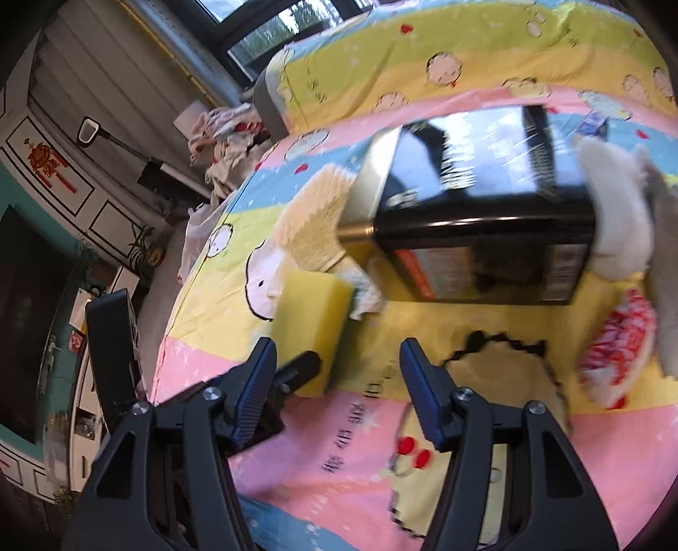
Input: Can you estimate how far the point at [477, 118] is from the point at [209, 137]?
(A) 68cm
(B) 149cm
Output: (A)
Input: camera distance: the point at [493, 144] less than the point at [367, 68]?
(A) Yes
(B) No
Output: (A)
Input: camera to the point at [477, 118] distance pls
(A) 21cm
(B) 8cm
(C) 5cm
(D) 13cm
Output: (D)
